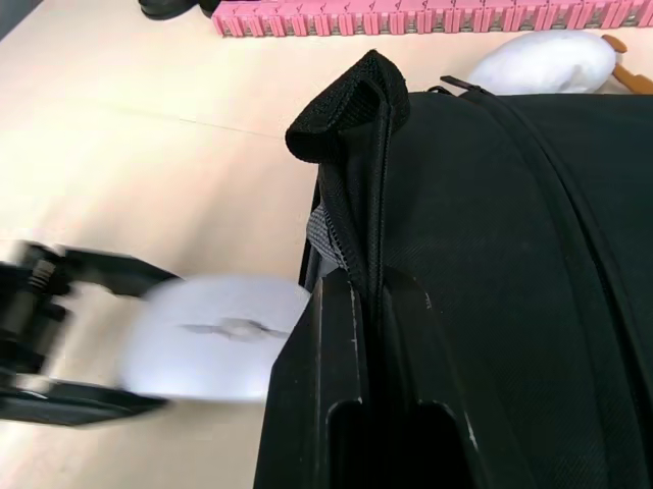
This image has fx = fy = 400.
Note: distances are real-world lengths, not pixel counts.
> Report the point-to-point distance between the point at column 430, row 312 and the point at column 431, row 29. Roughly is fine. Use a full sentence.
From the point at column 430, row 312 to the point at column 431, row 29 it is 37 cm.
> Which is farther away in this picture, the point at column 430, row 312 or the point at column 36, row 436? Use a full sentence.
In terms of distance to the camera, between the point at column 430, row 312 and the point at column 36, row 436 the larger belongs to the point at column 36, row 436.
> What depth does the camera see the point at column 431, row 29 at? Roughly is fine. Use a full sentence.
The point at column 431, row 29 is at a depth of 36 cm.
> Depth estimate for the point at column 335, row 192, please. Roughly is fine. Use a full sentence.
The camera is separated from the point at column 335, row 192 by 10 cm.
